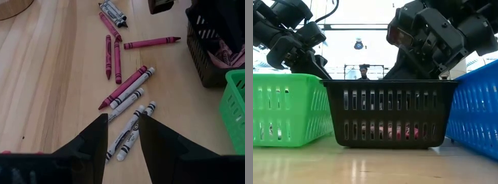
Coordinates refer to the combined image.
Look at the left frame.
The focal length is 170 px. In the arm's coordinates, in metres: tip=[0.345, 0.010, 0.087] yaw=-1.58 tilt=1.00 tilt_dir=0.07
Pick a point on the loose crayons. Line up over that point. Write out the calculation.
Loose crayons: pixel (127, 85)
Going straight down, the gripper lands at: (129, 159)
Gap right in the picture ≈ 0.004 m
Gap up in the picture ≈ 0.094 m
Picture right, in the arm's axes = (cos(yaw), sin(yaw)) = (cos(-1.58), sin(-1.58)) = (-0.009, -1.000)
Picture up, in the arm's axes = (-sin(yaw), cos(yaw)) = (1.000, -0.009)
Move = gap right × picture right + gap up × picture up = 0.004 × (-0.009, -1.000) + 0.094 × (1.000, -0.009) = (0.094, -0.005) m
New position = tip + move = (0.345, 0.010) + (0.094, -0.005) = (0.439, 0.005) m
Distance to move = √(0.094² + (-0.005)²) = 0.094 m
Lined up already (within 0.02 m)? 0.094 ≥ 0.02, so no
